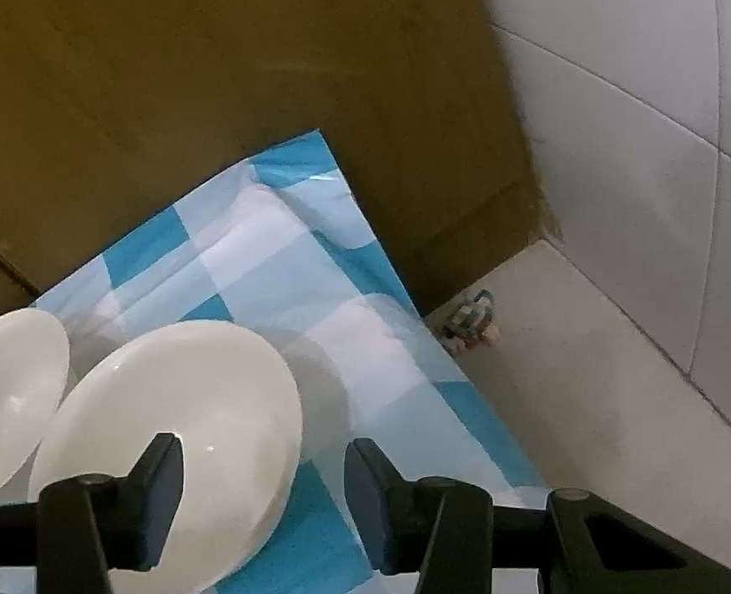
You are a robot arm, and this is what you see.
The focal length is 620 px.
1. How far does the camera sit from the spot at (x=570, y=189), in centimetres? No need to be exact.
50 cm.
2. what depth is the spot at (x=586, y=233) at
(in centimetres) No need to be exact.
52 cm.
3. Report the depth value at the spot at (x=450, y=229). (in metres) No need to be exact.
0.53 m.
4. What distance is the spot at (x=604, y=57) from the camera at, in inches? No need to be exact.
14 in.
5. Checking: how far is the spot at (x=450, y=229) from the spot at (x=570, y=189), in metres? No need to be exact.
0.11 m.
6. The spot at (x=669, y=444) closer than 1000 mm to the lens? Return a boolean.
True
